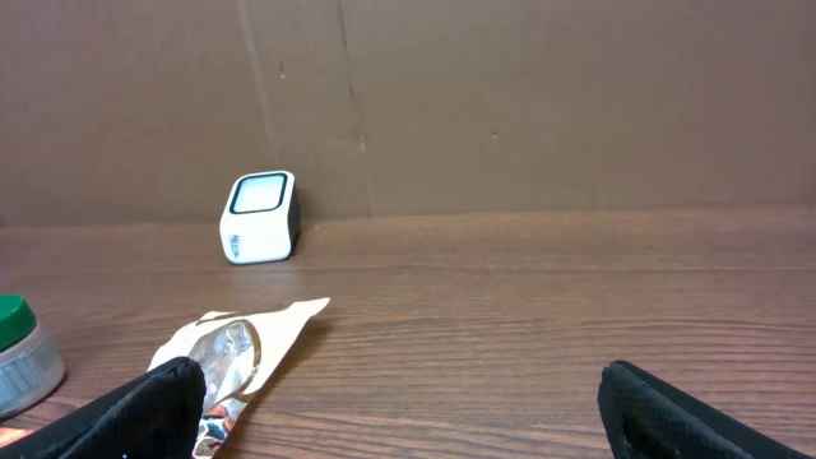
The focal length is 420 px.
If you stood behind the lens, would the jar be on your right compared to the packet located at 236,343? no
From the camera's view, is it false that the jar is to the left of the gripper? no
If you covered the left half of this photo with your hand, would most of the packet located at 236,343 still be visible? no
